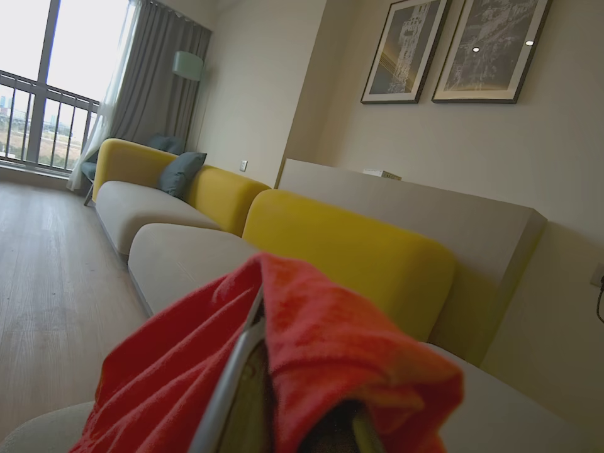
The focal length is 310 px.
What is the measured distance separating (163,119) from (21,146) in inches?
49.86

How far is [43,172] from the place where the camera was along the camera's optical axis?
2694 millimetres

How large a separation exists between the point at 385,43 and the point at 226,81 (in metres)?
1.513

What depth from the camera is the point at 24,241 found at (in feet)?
5.064

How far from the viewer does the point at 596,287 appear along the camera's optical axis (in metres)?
1.051

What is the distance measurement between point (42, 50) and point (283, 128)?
7.678 ft

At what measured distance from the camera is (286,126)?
80.16 inches

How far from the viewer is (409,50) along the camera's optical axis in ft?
5.656

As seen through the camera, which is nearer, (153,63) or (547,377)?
(547,377)

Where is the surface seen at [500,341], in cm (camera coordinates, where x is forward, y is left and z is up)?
(122.6, -76.7, -44.5)

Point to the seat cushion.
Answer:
[513, 415]

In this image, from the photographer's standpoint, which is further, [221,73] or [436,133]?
[221,73]

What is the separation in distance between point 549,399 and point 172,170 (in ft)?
8.166

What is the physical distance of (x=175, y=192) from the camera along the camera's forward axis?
223.8 centimetres

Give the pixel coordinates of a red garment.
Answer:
[293,358]

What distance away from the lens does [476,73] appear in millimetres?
1452

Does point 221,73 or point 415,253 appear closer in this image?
point 415,253

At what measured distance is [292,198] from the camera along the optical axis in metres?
1.516

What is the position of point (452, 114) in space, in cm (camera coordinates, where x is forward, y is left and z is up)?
(151.8, -72.0, 54.0)
